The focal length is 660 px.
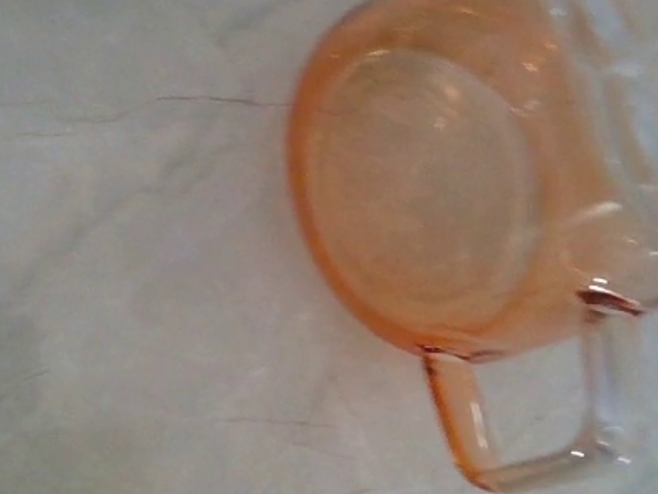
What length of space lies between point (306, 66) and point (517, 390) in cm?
11.5

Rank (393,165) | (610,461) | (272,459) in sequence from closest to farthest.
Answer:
1. (272,459)
2. (393,165)
3. (610,461)

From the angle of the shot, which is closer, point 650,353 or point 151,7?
point 151,7

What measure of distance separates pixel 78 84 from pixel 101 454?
3.41 inches

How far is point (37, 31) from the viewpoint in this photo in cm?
15.2

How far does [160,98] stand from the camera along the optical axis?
16.4 cm

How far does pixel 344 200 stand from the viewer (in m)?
0.183

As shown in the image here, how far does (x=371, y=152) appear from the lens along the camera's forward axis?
7.36 inches

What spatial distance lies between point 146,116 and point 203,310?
5.0cm

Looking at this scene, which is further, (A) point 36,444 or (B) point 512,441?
(B) point 512,441

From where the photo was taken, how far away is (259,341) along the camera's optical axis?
0.544 ft

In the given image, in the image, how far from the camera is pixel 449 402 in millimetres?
191

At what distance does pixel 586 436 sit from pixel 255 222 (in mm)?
130

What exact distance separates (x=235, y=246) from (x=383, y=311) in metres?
0.043

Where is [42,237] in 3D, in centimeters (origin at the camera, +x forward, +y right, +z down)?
(14.4, -6.5, -0.2)

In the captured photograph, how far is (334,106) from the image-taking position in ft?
0.623

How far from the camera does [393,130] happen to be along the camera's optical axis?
188mm

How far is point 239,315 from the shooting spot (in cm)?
16.4

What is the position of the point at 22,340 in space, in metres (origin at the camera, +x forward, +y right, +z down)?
(0.138, -0.067, 0.020)

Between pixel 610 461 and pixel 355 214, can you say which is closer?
pixel 355 214

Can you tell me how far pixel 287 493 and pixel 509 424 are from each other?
0.076 metres

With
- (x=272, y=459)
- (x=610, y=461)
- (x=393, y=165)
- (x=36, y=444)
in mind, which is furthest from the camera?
(x=610, y=461)

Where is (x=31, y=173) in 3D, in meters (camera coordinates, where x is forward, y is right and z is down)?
(0.145, -0.068, -0.017)
